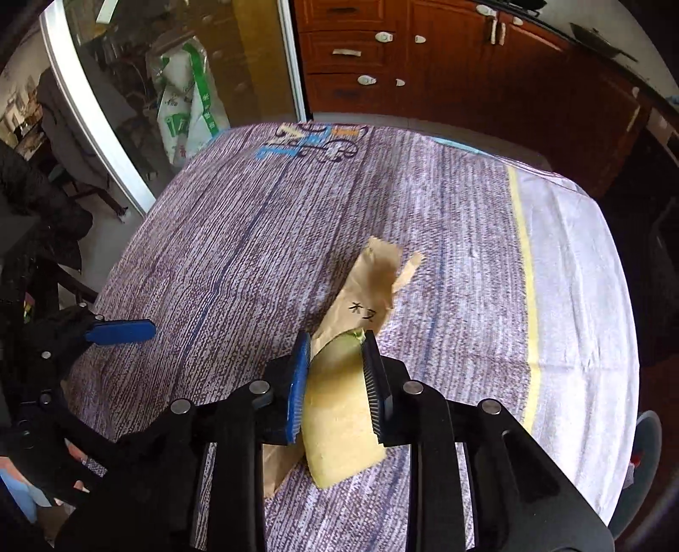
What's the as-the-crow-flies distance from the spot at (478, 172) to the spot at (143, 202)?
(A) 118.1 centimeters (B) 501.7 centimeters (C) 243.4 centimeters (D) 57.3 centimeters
(D) 57.3 centimeters
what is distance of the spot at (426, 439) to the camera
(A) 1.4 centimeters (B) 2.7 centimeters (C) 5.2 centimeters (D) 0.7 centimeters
(C) 5.2 centimeters
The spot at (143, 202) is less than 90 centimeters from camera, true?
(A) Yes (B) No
(A) Yes
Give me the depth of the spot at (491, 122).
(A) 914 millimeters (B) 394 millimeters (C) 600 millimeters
(A) 914 millimeters
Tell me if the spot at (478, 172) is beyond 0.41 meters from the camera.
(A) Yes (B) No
(B) No
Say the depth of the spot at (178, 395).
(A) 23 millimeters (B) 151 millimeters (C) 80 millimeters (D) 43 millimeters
(B) 151 millimeters
